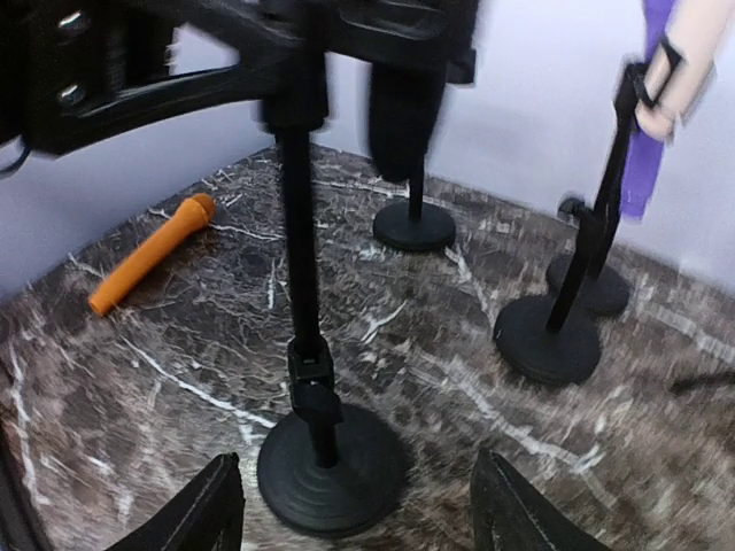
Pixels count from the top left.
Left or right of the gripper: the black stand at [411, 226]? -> Right
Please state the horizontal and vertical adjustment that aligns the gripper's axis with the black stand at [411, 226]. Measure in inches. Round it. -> Right by 3 in and down by 3 in
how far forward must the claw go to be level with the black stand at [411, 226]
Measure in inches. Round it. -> 16 in
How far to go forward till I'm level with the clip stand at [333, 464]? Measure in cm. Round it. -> 11 cm
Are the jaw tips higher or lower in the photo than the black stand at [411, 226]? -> Lower
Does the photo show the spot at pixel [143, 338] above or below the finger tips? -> Above
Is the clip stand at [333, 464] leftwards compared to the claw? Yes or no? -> Yes
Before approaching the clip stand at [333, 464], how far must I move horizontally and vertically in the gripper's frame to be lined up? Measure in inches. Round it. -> Left by 1 in and down by 6 in
